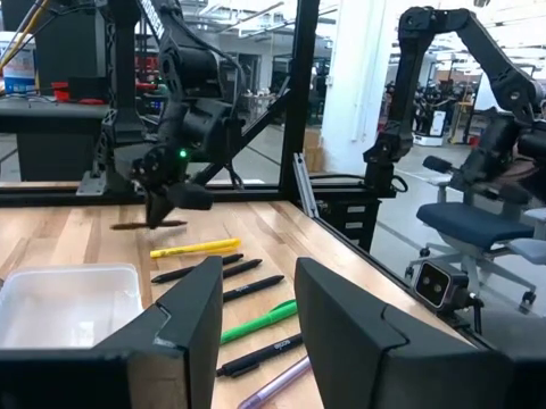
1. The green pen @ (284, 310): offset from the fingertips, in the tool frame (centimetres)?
Move 5.6 centimetres to the right, 20.1 centimetres down and 26.2 centimetres forward.
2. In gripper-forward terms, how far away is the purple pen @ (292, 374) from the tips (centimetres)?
It's 16.6 centimetres.
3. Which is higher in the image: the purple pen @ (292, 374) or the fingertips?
In the image, the fingertips appear higher than the purple pen @ (292, 374).
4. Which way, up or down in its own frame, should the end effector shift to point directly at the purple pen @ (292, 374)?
You'd move down.
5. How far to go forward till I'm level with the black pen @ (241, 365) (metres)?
Estimated 0.177 metres.
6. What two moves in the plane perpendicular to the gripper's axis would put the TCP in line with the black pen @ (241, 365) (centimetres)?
In the end effector's frame, pointing the fingers straight at the black pen @ (241, 365) calls for a shift of 0.4 centimetres to the right and 20.1 centimetres down.
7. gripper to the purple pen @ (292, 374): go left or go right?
Looks like right.
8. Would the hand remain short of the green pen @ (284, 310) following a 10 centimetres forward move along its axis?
Yes
